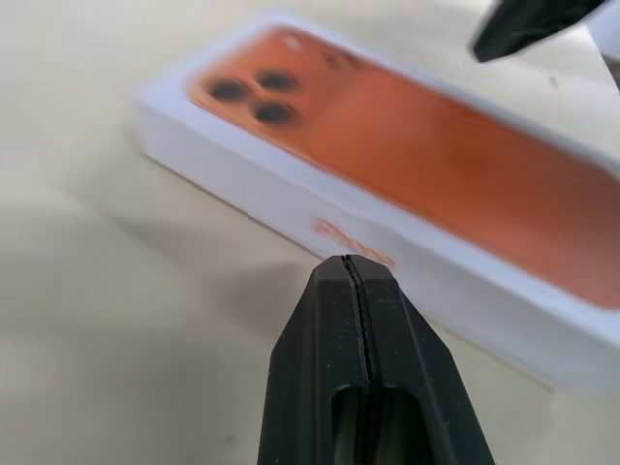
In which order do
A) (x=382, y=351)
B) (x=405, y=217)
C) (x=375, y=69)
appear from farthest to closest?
(x=375, y=69)
(x=405, y=217)
(x=382, y=351)

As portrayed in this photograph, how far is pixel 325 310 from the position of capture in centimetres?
6.8

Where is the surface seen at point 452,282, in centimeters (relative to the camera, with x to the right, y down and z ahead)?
(3.8, 1.3, 10.0)

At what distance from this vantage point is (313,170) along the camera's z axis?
0.11 m

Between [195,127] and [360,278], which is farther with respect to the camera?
[195,127]

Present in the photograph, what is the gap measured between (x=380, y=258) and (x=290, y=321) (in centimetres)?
4.4

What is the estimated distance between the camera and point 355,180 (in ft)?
0.35

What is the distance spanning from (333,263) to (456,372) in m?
0.03

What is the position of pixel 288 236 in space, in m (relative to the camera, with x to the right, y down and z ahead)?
(-0.007, 0.001, 0.125)

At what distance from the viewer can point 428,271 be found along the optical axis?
101 mm

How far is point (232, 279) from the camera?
113mm

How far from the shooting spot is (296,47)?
0.471 feet

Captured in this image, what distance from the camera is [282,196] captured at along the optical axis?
0.11 m

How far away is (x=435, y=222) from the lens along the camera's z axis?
100 mm

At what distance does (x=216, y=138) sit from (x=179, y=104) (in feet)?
0.06

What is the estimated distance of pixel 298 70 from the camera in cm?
13.5

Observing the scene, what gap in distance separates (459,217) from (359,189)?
2.8 centimetres

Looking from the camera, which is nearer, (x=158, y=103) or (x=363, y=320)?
(x=363, y=320)

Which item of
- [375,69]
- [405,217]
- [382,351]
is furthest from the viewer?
[375,69]

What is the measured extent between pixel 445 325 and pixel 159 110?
10.8 centimetres

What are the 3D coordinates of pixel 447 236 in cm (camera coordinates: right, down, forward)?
(3.5, 0.1, 9.7)

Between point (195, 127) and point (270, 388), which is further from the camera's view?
point (195, 127)

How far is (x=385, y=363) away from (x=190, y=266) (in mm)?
72
